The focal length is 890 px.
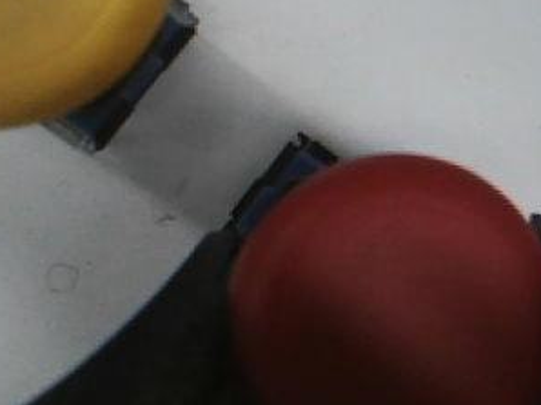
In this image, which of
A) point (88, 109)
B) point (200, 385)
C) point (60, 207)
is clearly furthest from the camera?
point (60, 207)

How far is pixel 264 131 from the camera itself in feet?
0.563

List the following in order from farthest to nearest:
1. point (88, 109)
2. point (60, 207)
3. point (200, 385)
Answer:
point (60, 207)
point (88, 109)
point (200, 385)

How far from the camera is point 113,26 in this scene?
0.094 m

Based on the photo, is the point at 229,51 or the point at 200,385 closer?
the point at 200,385

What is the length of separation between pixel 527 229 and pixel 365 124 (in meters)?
0.072

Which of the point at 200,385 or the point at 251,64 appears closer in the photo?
the point at 200,385

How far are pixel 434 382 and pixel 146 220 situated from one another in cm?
8.4

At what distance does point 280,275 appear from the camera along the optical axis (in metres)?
0.101

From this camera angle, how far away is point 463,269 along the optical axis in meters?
0.099

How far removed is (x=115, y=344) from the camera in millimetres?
95

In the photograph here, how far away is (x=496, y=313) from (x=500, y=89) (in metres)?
0.088

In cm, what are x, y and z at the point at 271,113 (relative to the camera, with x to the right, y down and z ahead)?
(0.0, -1.7, 17.2)

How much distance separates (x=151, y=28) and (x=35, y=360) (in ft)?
0.295

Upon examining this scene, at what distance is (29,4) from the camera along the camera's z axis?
0.305ft

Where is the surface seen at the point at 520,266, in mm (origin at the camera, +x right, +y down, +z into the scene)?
(28, 7, 101)

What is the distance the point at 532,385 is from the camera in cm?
10.1

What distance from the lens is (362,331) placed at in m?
0.099

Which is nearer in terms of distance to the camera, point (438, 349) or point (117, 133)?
point (438, 349)

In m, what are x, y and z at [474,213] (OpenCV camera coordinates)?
(0.023, 0.001, 0.102)

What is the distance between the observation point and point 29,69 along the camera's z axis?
0.094 meters
